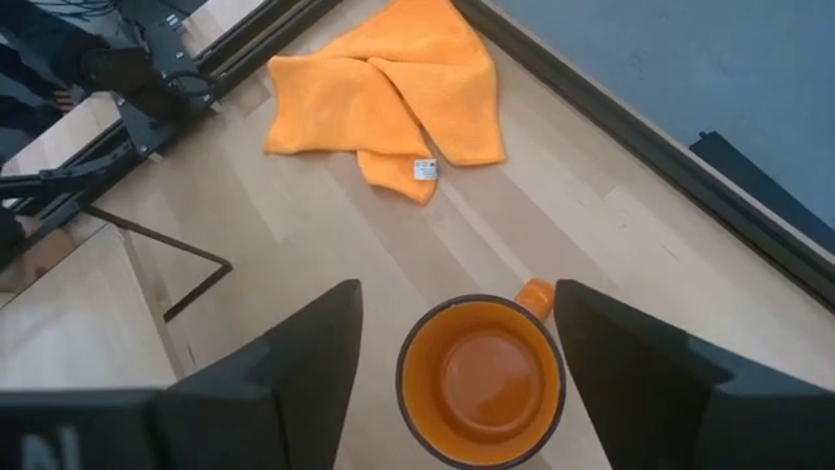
Measuring the handle's sideways offset from the gripper along the camera's left-to-right axis, is it positive or negative? Answer in JSON.
=> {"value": "positive"}
Coming at the orange mug from the side nearest the gripper: is that from the right or left in the image? Answer in JSON.
=> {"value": "left"}
